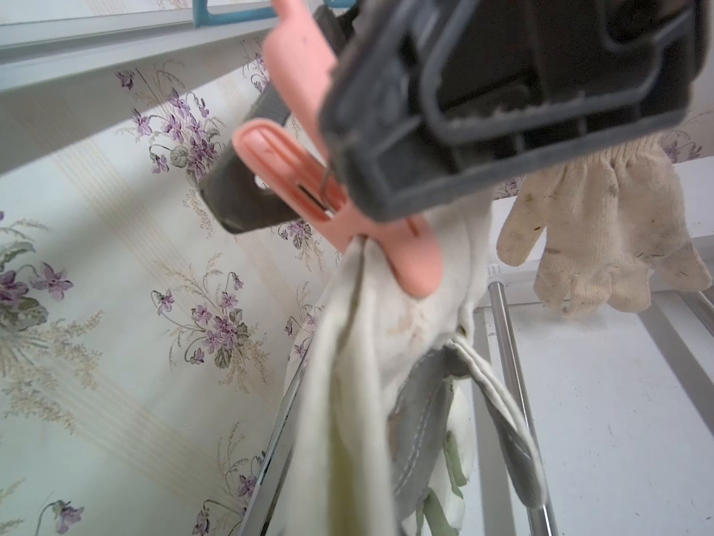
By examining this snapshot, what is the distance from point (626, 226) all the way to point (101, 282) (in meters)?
0.436

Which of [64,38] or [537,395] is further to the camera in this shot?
[537,395]

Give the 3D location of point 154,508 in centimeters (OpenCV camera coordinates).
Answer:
(-17.6, 19.4, 25.4)

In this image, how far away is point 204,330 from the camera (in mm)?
327

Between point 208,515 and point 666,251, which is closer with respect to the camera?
point 666,251

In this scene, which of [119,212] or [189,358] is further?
[189,358]

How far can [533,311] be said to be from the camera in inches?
14.47

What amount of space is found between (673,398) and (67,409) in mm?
478

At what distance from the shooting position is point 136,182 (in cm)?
27.7

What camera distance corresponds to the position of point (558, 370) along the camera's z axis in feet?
1.009

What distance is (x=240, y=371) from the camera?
14.26 inches

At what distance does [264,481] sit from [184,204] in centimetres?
30.5

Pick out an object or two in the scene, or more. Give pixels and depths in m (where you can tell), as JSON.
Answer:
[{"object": "off-white canvas glove", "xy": [356, 371]}, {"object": "pink clip", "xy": [412, 260]}, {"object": "dirty beige knitted glove", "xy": [592, 233], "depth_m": 0.256}]

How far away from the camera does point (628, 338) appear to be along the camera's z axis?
0.307 m

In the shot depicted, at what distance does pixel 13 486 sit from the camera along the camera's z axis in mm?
185

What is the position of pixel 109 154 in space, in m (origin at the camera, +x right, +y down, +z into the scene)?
(-0.223, -0.095, 0.258)

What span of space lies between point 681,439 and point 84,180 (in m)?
0.510

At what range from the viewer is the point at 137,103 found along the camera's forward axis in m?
0.284
